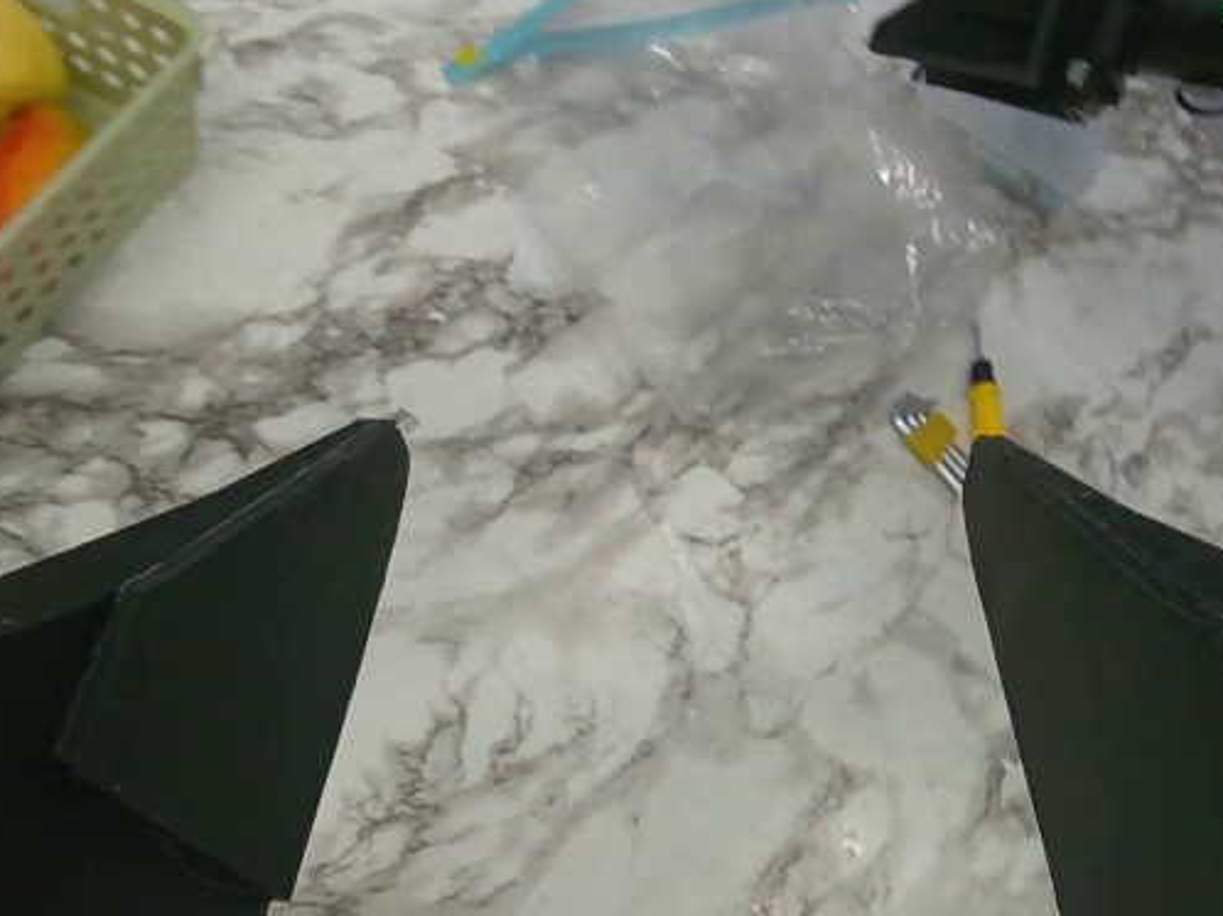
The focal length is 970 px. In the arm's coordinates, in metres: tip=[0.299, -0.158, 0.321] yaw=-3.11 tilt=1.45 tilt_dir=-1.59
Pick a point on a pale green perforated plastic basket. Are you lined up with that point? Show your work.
Pale green perforated plastic basket: pixel (128, 42)
Spot straight below the gripper: (454, 757)
Gap right in the picture ≈ -0.188 m
Gap up in the picture ≈ 0.274 m
Picture right, in the arm's axes = (cos(yaw), sin(yaw)) = (cos(-3.11), sin(-3.11)) = (-1.000, -0.032)
Picture up, in the arm's axes = (-sin(yaw), cos(yaw)) = (0.032, -1.000)
Move = gap right × picture right + gap up × picture up = -0.188 × (-1.000, -0.032) + 0.274 × (0.032, -1.000) = (0.197, -0.268) m
Target = tip + move = (0.299, -0.158) + (0.197, -0.268) = (0.496, -0.426) m
Distance to move = √(0.197² + (-0.268)²) = 0.333 m
Lined up (within 0.02 m)? 0.333 ≥ 0.02, so no
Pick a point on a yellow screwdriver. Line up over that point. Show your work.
Yellow screwdriver: pixel (986, 399)
Spot straight below the gripper: (454, 757)
Gap right in the picture ≈ 0.271 m
Gap up in the picture ≈ 0.202 m
Picture right, in the arm's axes = (cos(yaw), sin(yaw)) = (cos(-3.11), sin(-3.11)) = (-1.000, -0.032)
Picture up, in the arm's axes = (-sin(yaw), cos(yaw)) = (0.032, -1.000)
Move = gap right × picture right + gap up × picture up = 0.271 × (-1.000, -0.032) + 0.202 × (0.032, -1.000) = (-0.265, -0.211) m
Target = tip + move = (0.299, -0.158) + (-0.265, -0.211) = (0.034, -0.369) m
Distance to move = √((-0.265)² + (-0.211)²) = 0.339 m
Lined up already (within 0.02 m)? 0.339 ≥ 0.02, so no
